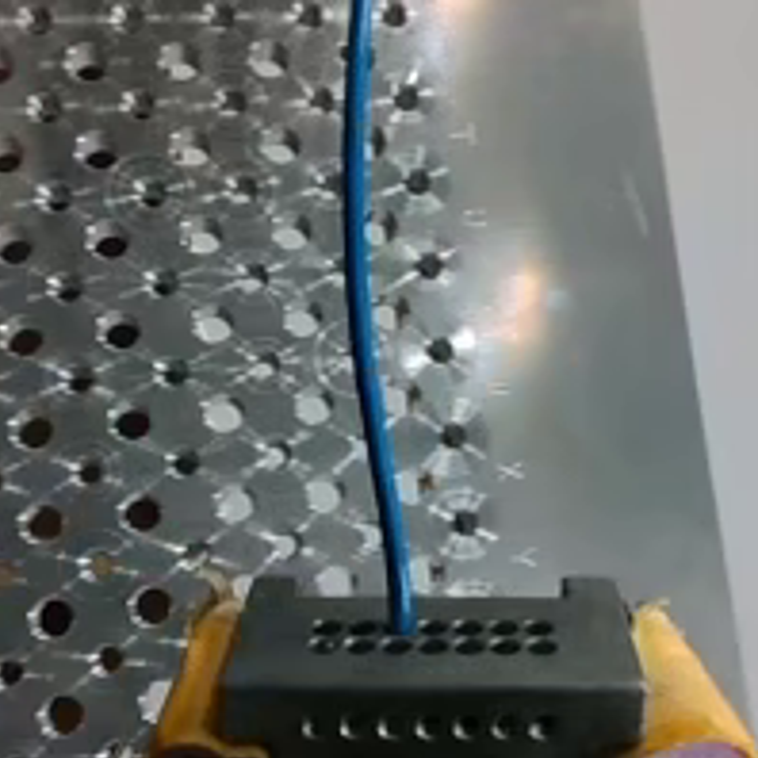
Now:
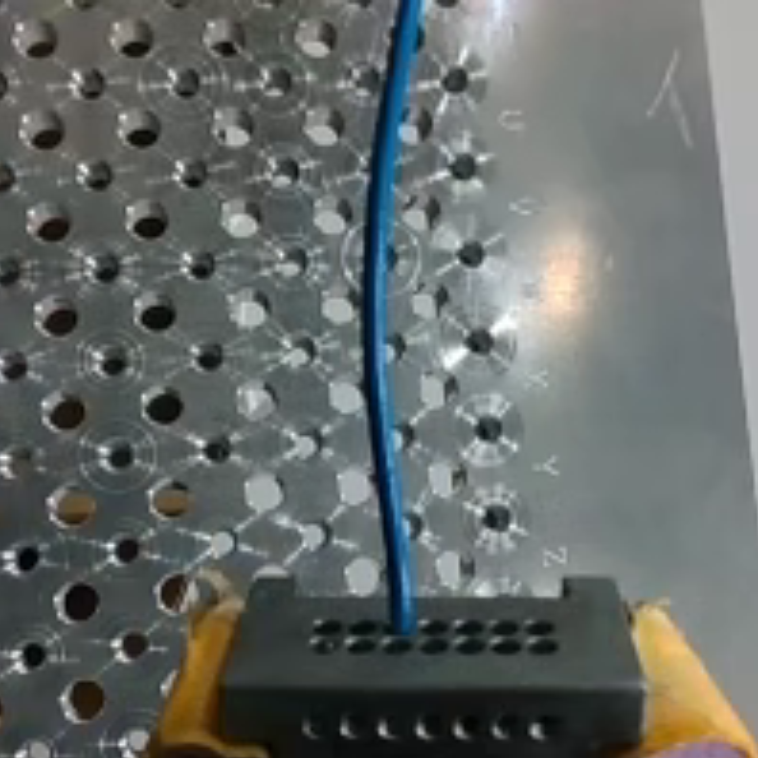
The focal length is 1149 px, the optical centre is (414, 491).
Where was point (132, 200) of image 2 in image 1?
[92, 221]
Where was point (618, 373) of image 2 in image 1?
[574, 378]
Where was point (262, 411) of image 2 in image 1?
[230, 424]
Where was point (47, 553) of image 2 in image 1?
[21, 570]
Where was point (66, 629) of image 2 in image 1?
[42, 645]
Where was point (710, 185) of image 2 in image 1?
[656, 194]
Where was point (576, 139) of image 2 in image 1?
[526, 152]
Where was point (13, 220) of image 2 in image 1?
out of view
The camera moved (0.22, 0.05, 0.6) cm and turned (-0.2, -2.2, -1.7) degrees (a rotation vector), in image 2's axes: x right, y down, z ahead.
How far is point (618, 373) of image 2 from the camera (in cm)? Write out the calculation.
Match in image 1: (574, 378)
Lens distortion: small
Corrected for the turn = (574, 378) rotated by (0.2, 2.2, 1.7) degrees = (623, 379)
Parallax in y = 379 − 373 = 6 px, too small to triangulate
Depth ≈ 26.2 cm
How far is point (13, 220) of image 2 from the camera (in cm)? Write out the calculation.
Match in image 1: out of view, so can't triangulate
Depth ≈ 24.2 cm
